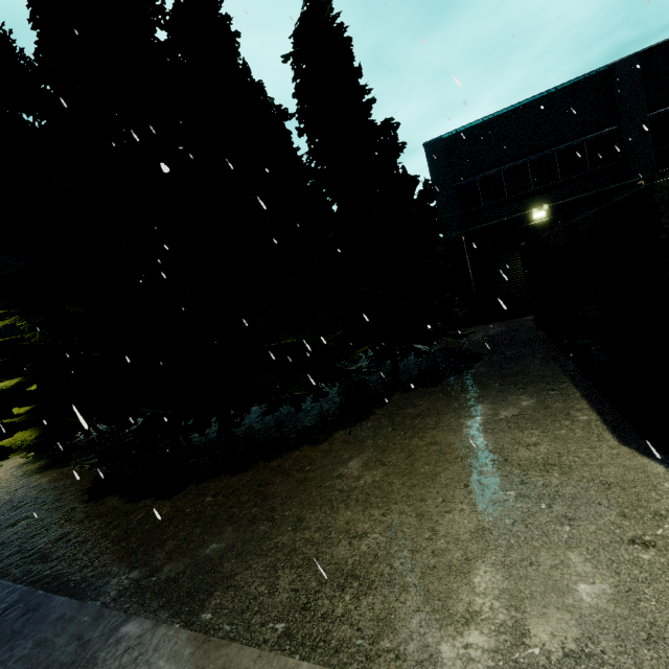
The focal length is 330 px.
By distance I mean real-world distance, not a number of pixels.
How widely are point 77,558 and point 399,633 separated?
18.6ft

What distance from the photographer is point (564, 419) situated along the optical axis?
6.18 m

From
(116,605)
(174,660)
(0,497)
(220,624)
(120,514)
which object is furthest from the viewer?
(0,497)

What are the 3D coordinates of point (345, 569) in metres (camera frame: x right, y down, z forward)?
(0.13, 2.82, 4.02)

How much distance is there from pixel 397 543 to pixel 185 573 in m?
2.98

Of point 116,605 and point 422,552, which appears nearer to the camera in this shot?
point 422,552

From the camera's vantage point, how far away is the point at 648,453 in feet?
15.4

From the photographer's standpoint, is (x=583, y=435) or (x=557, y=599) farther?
(x=583, y=435)

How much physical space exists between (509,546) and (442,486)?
1.40 m

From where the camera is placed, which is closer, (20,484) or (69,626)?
(69,626)

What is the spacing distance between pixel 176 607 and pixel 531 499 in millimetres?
4677

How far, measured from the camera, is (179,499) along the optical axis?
6.89 metres

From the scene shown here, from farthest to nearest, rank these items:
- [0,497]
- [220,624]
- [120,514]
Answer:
[0,497] > [120,514] > [220,624]

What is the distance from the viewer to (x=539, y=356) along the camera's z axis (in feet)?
33.5

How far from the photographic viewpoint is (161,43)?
9.52m

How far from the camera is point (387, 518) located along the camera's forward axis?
4711 mm

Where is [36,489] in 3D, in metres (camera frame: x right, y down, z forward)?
(-8.67, 4.51, 9.72)

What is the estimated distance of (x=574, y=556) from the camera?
11.3 feet

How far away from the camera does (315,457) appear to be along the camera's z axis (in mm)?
7234

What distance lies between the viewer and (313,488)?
600 centimetres

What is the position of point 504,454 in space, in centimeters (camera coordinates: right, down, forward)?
(283, 199, 557)

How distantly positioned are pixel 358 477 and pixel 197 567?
9.12ft

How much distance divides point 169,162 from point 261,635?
11.9m
